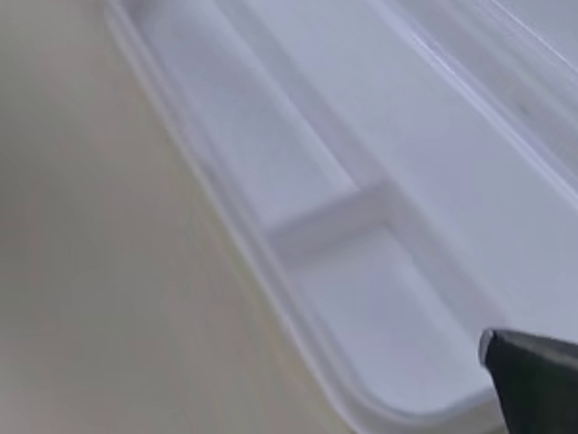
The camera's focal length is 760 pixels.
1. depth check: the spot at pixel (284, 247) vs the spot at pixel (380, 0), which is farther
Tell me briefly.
That's the spot at pixel (380, 0).
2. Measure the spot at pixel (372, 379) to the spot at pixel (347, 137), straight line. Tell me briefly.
roughly 8.6 centimeters
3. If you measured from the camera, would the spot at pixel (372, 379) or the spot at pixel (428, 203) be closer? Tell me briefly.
The spot at pixel (372, 379) is nearer the lens.
